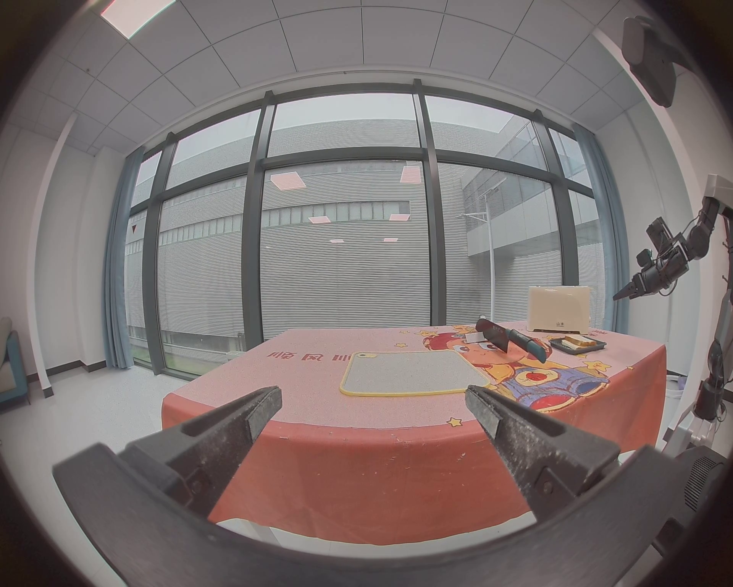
How long would a straight line from the point at column 513, row 132 to the point at column 222, row 393 be in feet? Format: JSON
Answer:
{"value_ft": 8.9}
Along the viewing direction, how far away is the point at column 402, row 224 in feet? Format: JSON
Answer:
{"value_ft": 5.0}
Estimate how far from the lens the point at column 290, row 357 is. Measure in feet. Format: JSON
Answer:
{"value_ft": 1.5}
